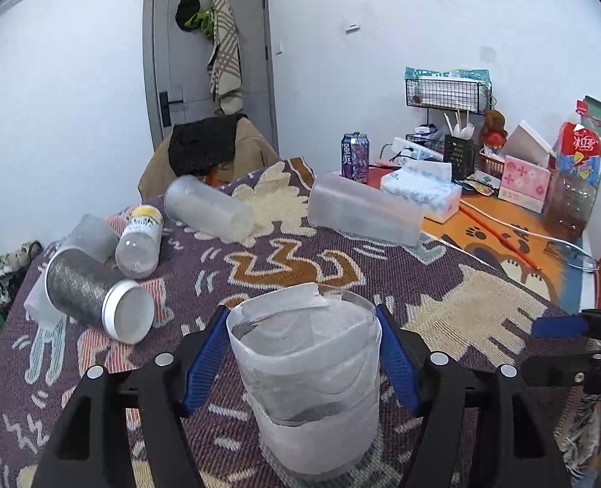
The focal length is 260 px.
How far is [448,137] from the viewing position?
0.583 m

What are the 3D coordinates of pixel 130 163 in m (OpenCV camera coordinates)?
(-1.081, -0.511, 1.318)

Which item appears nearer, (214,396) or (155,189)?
(214,396)

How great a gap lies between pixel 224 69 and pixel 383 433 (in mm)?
1726

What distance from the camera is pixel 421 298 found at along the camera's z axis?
0.247m

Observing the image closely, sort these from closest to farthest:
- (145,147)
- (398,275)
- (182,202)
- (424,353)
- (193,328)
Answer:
(424,353) < (193,328) < (398,275) < (182,202) < (145,147)

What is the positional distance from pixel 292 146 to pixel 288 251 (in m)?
1.508

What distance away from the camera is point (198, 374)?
7.2 cm

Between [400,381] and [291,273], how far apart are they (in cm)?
23.0

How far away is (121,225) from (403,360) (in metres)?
0.504

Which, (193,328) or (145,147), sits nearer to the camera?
(193,328)

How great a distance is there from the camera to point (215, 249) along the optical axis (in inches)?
14.10

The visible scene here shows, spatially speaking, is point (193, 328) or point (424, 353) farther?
point (193, 328)

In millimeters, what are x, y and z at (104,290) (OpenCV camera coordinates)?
(-181, 43, 183)

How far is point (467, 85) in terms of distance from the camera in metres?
0.499

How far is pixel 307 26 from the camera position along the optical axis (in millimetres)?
1094

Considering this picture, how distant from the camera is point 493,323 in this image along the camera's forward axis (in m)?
0.201

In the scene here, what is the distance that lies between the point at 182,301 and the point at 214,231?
5.52 inches

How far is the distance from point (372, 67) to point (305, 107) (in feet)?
1.918

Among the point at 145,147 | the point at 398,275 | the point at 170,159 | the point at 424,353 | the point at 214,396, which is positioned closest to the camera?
the point at 424,353

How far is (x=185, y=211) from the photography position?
15.07 inches

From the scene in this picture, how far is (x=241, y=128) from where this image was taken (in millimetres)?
872
